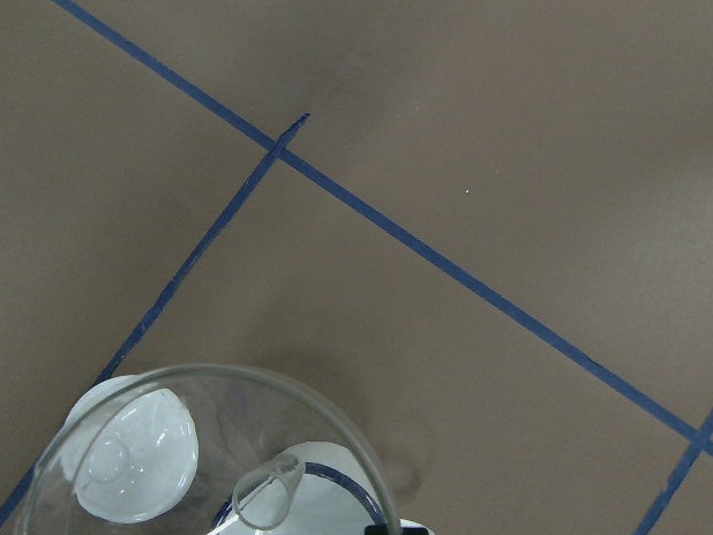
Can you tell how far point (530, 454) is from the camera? around 16.1 inches
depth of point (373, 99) around 17.7 inches
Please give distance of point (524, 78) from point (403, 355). around 9.8 inches
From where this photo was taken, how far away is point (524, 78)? around 17.6 inches
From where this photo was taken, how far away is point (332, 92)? around 17.8 inches
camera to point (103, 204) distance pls around 17.7 inches
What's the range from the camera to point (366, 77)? around 17.8 inches
